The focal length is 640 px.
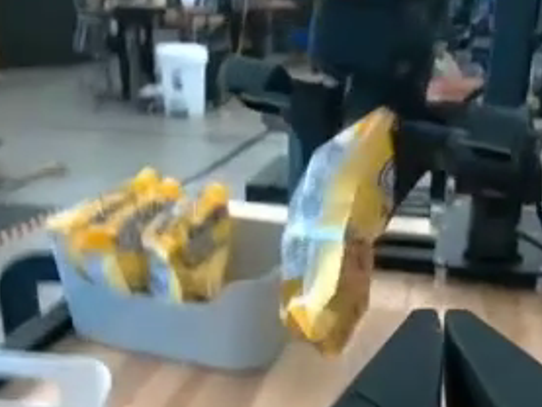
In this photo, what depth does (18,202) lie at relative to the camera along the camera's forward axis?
383.3 centimetres

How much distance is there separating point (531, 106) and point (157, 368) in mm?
429

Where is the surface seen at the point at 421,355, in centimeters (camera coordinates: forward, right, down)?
(8.2, 2.0, 2.0)

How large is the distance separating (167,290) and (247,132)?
15.935 ft

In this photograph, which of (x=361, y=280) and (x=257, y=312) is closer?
(x=361, y=280)

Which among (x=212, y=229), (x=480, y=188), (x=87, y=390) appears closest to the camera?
(x=87, y=390)

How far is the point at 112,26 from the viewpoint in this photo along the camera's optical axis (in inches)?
229.84

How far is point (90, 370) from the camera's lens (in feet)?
1.242

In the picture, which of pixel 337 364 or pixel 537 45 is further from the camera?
pixel 537 45

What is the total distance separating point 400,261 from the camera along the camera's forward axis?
69.1 cm

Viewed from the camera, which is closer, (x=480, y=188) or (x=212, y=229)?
(x=212, y=229)

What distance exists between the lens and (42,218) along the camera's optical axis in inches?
141.13

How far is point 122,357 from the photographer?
1.776 ft

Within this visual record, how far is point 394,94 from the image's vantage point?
1.107ft

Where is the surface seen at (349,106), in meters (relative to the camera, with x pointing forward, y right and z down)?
(0.353, 0.044, -0.054)

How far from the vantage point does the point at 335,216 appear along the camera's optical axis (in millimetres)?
304

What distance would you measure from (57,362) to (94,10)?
5.803 metres

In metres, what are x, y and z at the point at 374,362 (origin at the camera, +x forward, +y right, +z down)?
(0.081, 0.013, 0.021)

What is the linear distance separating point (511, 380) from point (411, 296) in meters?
0.574

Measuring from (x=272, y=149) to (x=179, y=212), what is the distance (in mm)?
4295

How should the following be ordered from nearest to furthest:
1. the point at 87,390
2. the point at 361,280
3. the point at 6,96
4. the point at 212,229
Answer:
1. the point at 361,280
2. the point at 87,390
3. the point at 212,229
4. the point at 6,96

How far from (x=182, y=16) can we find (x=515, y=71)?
5421 mm

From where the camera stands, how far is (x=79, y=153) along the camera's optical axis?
188.69 inches
